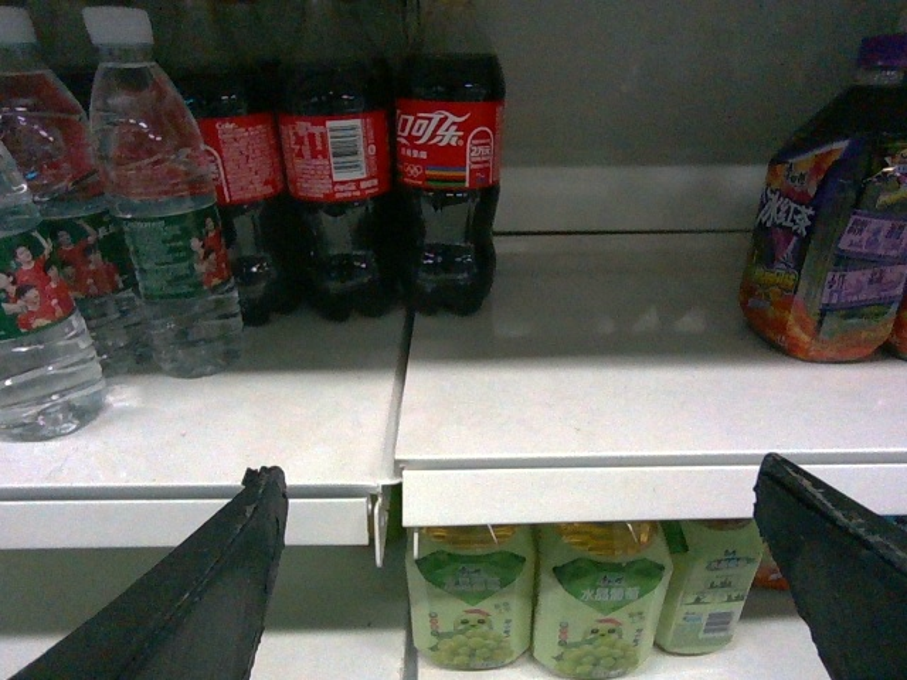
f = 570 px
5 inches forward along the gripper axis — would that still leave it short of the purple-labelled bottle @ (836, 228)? yes
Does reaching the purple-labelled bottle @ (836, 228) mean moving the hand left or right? right
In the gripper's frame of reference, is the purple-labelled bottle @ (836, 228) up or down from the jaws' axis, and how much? down: 1.5 inches
